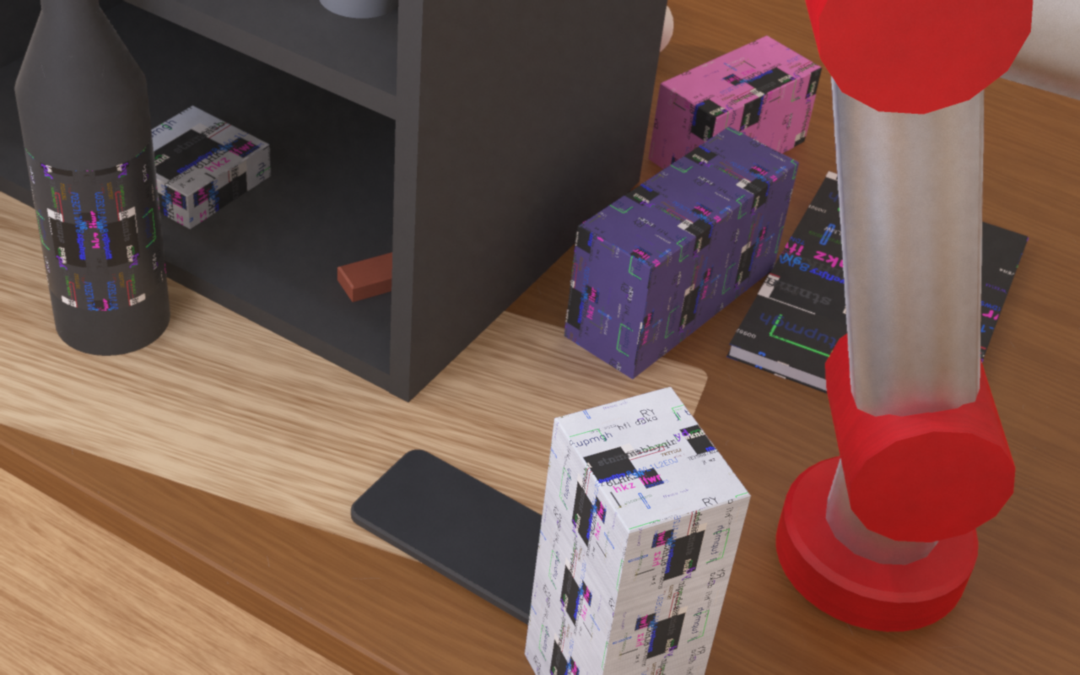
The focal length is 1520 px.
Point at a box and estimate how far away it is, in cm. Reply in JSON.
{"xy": [677, 250], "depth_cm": 98.5}
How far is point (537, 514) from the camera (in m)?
0.925
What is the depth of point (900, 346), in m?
0.772
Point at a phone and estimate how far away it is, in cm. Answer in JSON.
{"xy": [456, 528], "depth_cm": 91.1}
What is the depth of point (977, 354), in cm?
80.2
